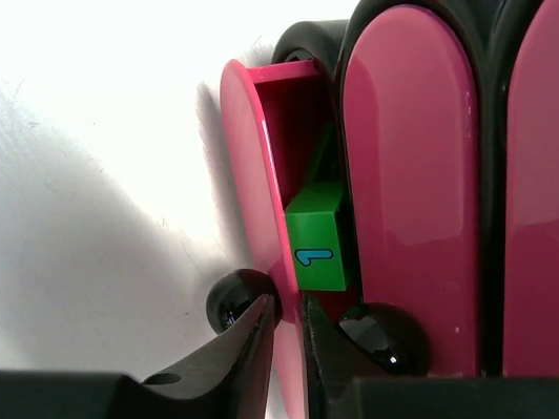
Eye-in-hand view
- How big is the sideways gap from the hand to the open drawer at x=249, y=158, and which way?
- 1.3 centimeters to the left
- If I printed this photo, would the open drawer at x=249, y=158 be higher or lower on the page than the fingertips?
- Higher
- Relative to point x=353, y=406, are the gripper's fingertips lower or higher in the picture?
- Higher
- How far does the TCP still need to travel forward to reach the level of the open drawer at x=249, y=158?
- Roughly 3.6 centimeters
